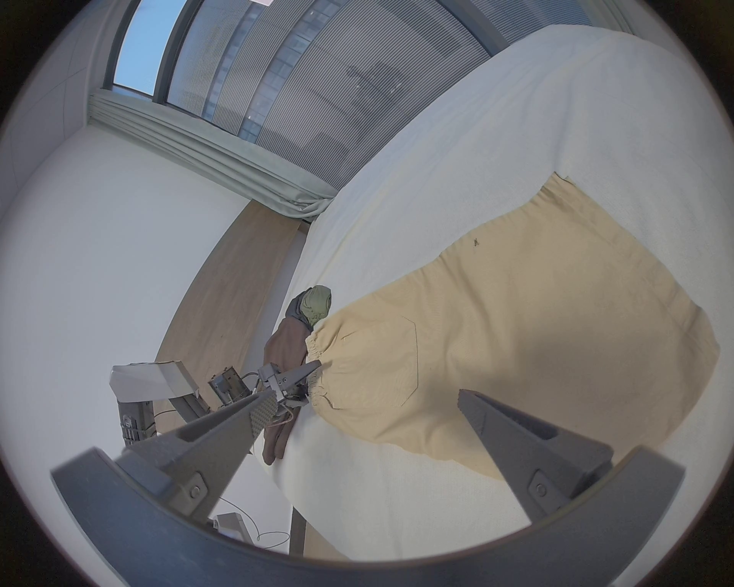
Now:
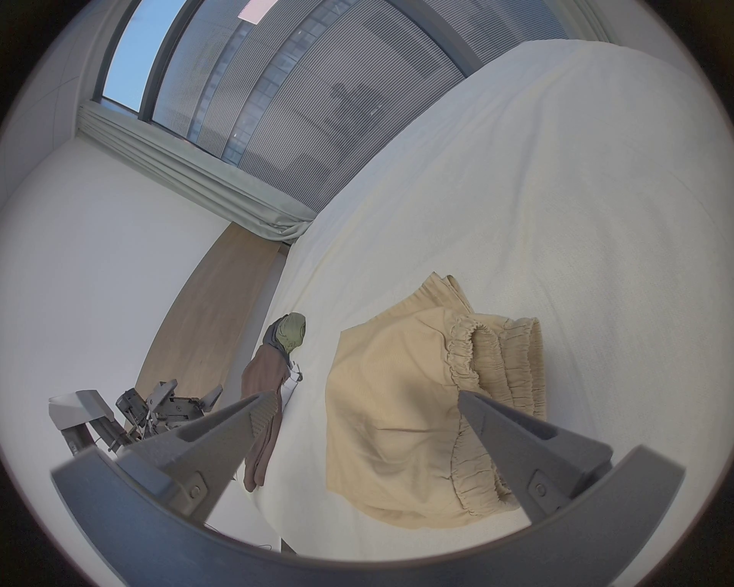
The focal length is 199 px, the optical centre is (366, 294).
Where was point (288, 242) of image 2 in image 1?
[308, 220]
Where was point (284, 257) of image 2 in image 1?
[304, 235]
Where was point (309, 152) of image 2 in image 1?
[329, 129]
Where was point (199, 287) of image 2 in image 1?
[219, 264]
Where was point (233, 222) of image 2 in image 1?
[253, 200]
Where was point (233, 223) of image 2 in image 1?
[253, 201]
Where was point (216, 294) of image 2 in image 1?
[237, 271]
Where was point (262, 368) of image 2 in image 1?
[285, 340]
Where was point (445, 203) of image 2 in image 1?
[480, 174]
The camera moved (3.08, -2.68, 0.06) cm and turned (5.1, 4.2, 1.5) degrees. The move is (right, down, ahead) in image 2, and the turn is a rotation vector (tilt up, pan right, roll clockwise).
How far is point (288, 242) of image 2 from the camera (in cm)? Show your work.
Match in image 1: (308, 220)
Lens distortion: small
With the camera's turn undone = (308, 220) rotated by (-5.1, -4.2, -1.5) degrees = (292, 240)
Shift in x = 292 − 288 = 4 px, too small to triangulate
Depth ≈ 137.8 cm
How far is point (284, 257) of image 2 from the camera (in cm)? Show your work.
Match in image 1: (304, 235)
Lens distortion: small
With the camera's turn undone = (304, 235) rotated by (-5.1, -4.2, -1.5) degrees = (288, 254)
Shift in x = 288 − 284 = 4 px, too small to triangulate
Depth ≈ 134.2 cm
